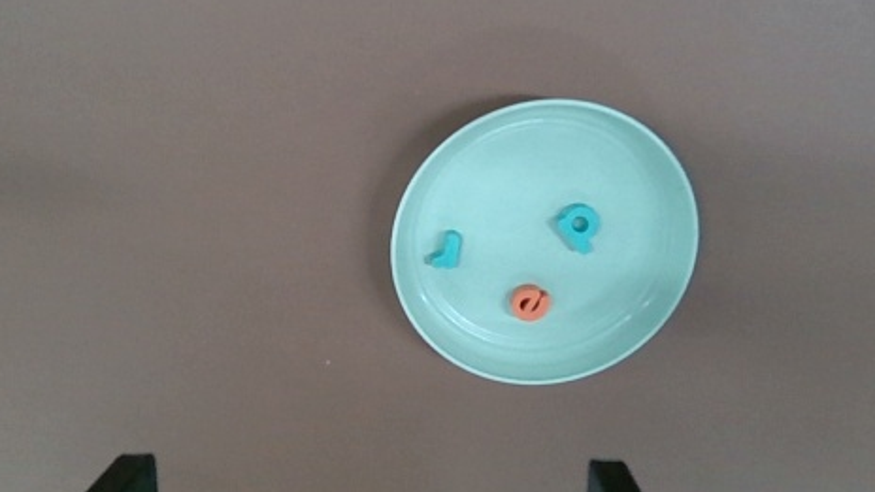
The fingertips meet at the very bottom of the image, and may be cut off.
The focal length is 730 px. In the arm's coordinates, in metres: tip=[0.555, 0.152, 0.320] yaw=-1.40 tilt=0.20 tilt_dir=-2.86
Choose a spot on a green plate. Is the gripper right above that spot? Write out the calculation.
Green plate: pixel (630, 180)
Going straight down, the gripper lands at: (393, 147)
Gap right in the picture ≈ 0.153 m
Gap up in the picture ≈ -0.022 m
Picture right, in the arm's axes = (cos(yaw), sin(yaw)) = (cos(-1.40), sin(-1.40)) = (0.170, -0.985)
Picture up, in the arm's axes = (-sin(yaw), cos(yaw)) = (0.985, 0.170)
Move = gap right × picture right + gap up × picture up = 0.153 × (0.170, -0.985) + (-0.022) × (0.985, 0.170) = (0.004, -0.154) m
Target = tip + move = (0.555, 0.152) + (0.004, -0.154) = (0.559, -0.002) m
Length of the move = √(0.004² + (-0.154)²) = 0.154 m
Lined up (within 0.02 m)? 0.154 ≥ 0.02, so no
